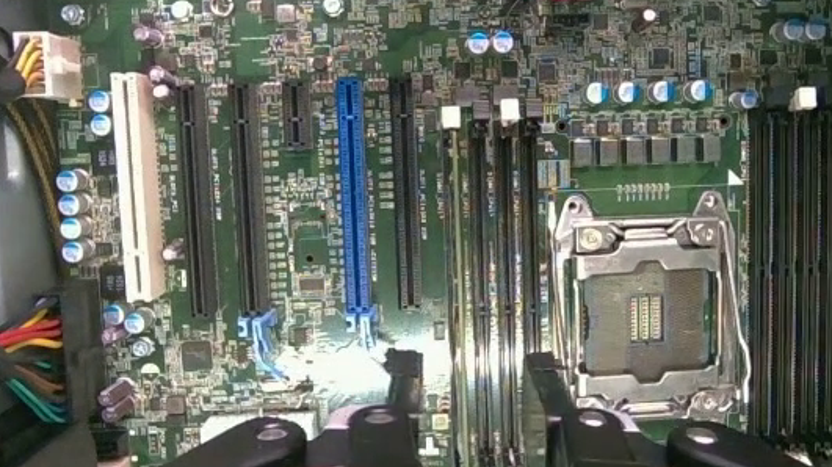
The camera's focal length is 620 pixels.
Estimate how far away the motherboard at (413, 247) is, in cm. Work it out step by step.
Physical size ≈ 27.3 cm
Edge pixels: (84, 278), (753, 217)
Size in pixels = √((753 − 84)² + (278 − 217)²) = 672 px
Distance = focal length × physical size / size in pixels = 620 × 27.3 / 672 = 25.2 cm
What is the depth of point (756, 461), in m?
0.091
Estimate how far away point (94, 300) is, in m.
0.240
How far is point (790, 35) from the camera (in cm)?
24.1
